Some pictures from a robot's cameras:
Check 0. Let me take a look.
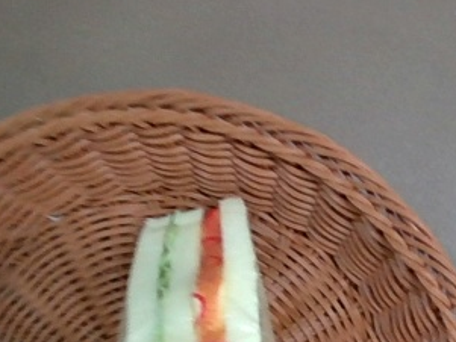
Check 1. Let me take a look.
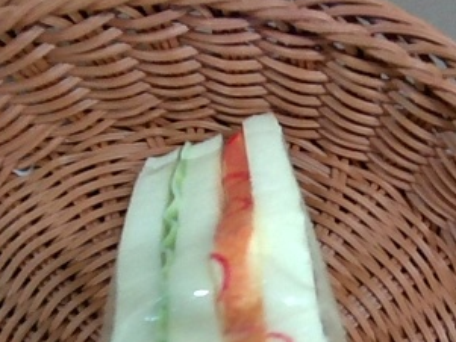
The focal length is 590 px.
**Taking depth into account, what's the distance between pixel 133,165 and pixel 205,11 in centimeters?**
Around 6.1 centimeters, point to point.

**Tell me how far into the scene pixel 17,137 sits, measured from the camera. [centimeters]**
Roughly 21.2 centimeters from the viewpoint.

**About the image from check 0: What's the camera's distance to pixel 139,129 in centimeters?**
Its depth is about 26.0 centimeters.

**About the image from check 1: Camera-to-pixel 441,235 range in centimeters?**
Around 20.0 centimeters.

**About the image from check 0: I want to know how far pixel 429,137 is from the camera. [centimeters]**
The depth is 29.6 centimeters.

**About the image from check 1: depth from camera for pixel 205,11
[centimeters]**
Depth: 18.1 centimeters.

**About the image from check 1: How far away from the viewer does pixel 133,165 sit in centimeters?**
Somewhere near 21.4 centimeters.

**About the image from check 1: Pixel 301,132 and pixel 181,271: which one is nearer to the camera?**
Closer: pixel 181,271

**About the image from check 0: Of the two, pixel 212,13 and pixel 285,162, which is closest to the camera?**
Pixel 285,162, I think.

